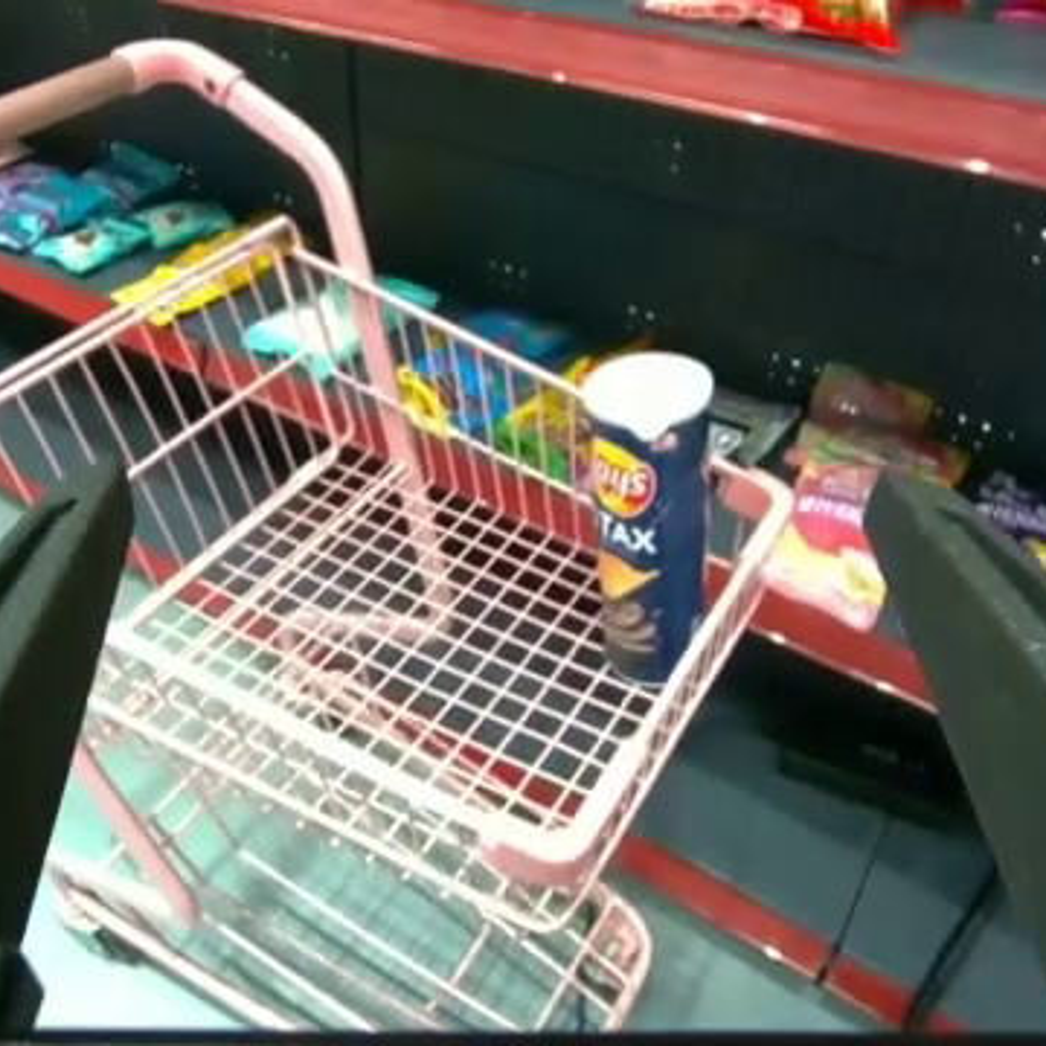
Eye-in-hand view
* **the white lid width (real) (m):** 0.067
